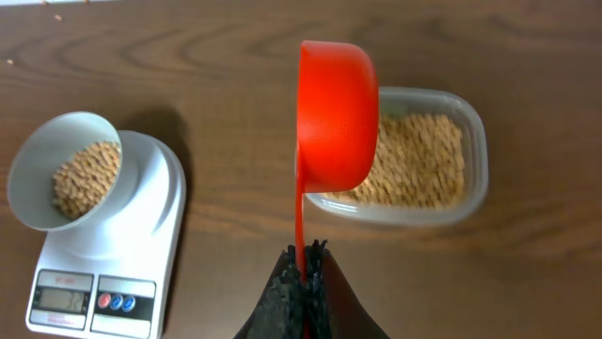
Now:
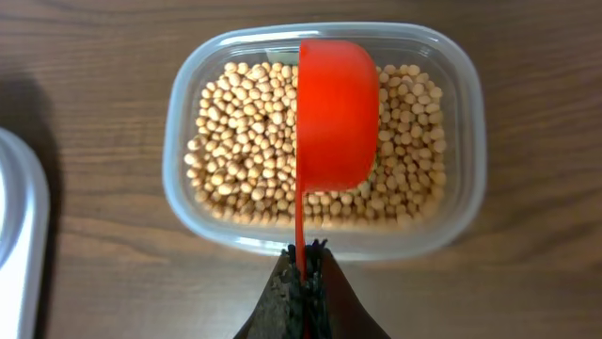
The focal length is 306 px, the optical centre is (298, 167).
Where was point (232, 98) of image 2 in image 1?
hidden
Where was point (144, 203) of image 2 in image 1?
[252, 197]
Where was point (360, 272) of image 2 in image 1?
[404, 251]
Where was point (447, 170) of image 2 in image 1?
[465, 180]
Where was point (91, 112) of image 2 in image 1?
[217, 134]
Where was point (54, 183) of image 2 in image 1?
[186, 179]
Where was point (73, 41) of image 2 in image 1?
[206, 87]
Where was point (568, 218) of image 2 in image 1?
[545, 223]
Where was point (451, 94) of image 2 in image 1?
[467, 136]
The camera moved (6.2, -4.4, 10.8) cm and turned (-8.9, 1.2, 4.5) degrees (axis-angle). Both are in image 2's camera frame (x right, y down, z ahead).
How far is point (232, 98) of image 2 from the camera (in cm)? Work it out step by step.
Match in image 1: hidden, so can't triangulate
Depth by eye ≈ 17.9 cm
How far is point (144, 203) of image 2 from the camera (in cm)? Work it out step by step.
Match in image 1: (252, 197)
Lens distortion: small
With the camera's turn undone = (252, 197) rotated by (8.9, -1.2, -4.5) degrees = (246, 153)
Parallax in x = 246 − 144 = 102 px
Pixels from centre = 246 − 298 = -52 px
Depth = (focal length × move right − pixels from centre × move ahead) / parallax = (306 × 6.2 − (-52) × 10.8) / 102 = (1897.2 − (-561.6)) / 102 = 2458.8 / 102 = 24.1 cm
